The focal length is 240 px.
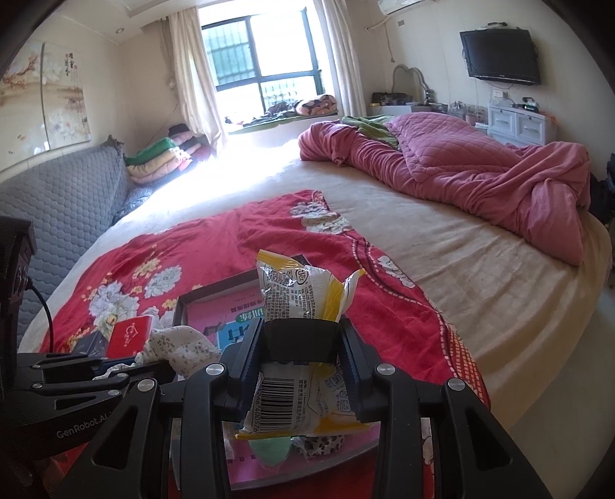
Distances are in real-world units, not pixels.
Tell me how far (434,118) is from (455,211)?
56.4 centimetres

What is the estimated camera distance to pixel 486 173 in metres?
0.461

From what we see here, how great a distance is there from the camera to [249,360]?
8.6 centimetres

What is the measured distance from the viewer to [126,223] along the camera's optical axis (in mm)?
950

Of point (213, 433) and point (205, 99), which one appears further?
point (205, 99)

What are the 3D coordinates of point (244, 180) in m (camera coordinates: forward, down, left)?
(1.017, -0.376, 0.266)

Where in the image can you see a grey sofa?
(58, 200)

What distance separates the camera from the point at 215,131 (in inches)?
87.08

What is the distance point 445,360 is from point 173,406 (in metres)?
0.258

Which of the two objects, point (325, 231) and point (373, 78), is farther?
point (373, 78)

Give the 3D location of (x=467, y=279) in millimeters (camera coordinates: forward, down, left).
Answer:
(309, 26, -260)

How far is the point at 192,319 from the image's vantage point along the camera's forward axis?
0.340 meters

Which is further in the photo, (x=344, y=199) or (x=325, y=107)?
(x=325, y=107)

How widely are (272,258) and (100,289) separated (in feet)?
2.192

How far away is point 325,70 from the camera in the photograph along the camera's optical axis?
251.1 centimetres

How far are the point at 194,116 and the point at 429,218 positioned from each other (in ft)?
8.804

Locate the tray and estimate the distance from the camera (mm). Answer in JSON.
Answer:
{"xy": [215, 292], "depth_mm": 373}

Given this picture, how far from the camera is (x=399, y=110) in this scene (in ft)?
6.963

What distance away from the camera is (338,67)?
2148 millimetres
